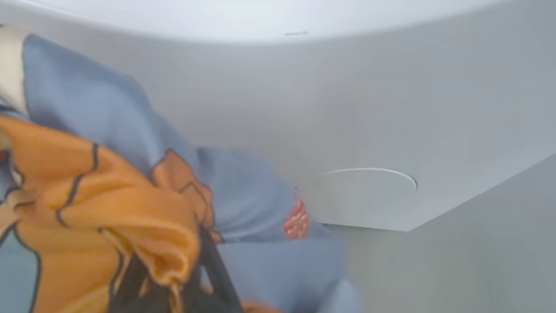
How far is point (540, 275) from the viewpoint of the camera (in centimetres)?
48.4

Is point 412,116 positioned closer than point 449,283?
Yes

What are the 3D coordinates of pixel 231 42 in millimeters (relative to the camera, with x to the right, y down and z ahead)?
(-21, -53, 199)

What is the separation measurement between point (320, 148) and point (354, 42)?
0.099m

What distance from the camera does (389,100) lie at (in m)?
0.257

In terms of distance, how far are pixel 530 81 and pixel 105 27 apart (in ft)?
0.736

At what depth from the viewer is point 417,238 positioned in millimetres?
455

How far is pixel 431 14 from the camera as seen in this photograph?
202mm

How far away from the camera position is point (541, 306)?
46.2 cm

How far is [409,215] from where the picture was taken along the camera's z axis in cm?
42.3

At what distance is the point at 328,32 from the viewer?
7.99 inches

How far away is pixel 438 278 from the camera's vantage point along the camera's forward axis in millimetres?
438

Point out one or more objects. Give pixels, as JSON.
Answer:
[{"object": "clothes", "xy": [47, 190]}]

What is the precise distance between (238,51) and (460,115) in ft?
0.488

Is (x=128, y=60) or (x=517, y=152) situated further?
(x=517, y=152)

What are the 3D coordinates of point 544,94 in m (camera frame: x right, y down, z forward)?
(0.147, -0.035, 0.270)

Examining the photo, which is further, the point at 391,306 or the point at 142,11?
the point at 391,306

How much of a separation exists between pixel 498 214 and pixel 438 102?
30.0 cm
